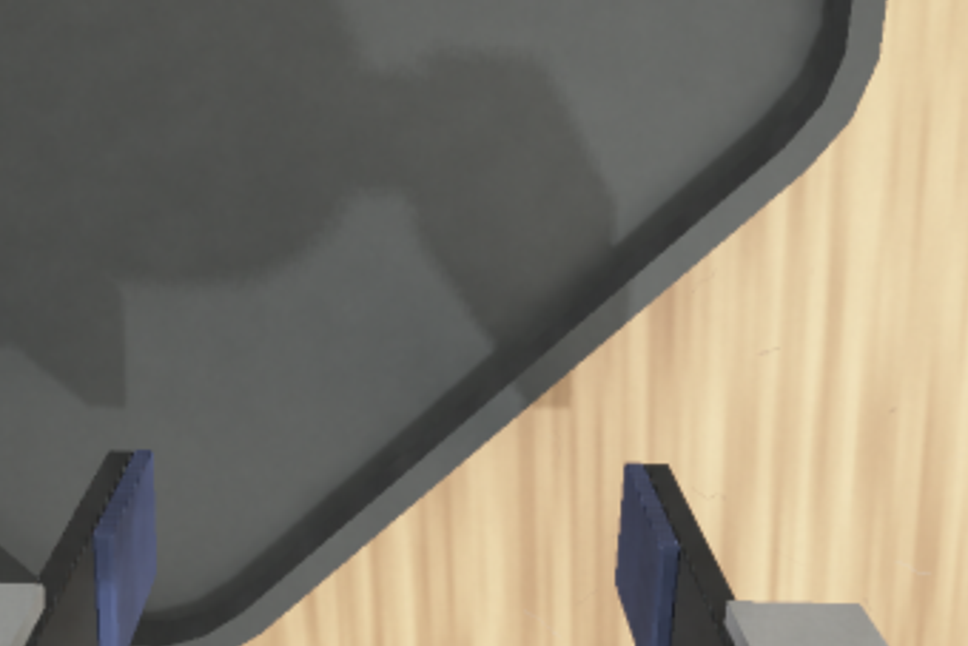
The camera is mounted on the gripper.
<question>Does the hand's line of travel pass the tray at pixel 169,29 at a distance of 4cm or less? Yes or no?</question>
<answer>No</answer>
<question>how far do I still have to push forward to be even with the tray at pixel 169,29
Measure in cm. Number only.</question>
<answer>3</answer>
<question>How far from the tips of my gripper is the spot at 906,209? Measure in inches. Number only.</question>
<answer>4</answer>
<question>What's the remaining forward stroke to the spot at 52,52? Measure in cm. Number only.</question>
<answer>3</answer>
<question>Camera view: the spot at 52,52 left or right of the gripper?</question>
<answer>left</answer>
